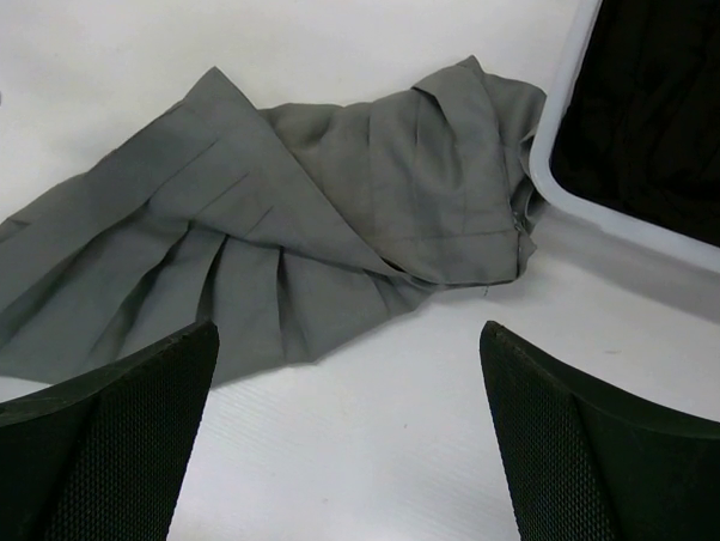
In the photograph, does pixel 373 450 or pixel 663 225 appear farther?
pixel 373 450

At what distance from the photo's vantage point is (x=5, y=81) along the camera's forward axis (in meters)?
0.486

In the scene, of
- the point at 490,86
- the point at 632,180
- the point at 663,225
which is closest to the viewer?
the point at 663,225

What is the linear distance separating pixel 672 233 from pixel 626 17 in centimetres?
24.1

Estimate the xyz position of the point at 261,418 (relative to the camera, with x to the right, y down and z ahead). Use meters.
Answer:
(-0.084, 0.126, 0.399)

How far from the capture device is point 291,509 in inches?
15.04

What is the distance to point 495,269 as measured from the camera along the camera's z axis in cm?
36.6

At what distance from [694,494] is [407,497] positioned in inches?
14.33

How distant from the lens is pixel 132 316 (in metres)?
0.408

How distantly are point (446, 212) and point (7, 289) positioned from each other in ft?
1.225

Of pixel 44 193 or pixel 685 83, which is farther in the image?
pixel 44 193

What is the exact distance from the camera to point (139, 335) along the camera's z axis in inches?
15.74

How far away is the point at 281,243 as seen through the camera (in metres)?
0.392

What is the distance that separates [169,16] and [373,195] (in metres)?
0.315

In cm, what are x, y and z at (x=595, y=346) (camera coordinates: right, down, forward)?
(20.5, 6.6, 40.4)

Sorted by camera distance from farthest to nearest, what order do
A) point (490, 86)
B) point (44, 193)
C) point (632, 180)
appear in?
point (44, 193)
point (490, 86)
point (632, 180)

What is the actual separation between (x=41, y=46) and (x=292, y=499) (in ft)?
1.714

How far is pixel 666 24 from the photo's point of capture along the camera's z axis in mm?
427

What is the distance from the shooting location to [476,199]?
0.364 m

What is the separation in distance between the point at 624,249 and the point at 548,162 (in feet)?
0.503

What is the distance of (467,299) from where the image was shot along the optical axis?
0.416 metres

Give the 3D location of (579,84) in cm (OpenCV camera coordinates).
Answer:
(19.3, -16.4, 40.7)

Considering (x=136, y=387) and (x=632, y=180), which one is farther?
(x=632, y=180)
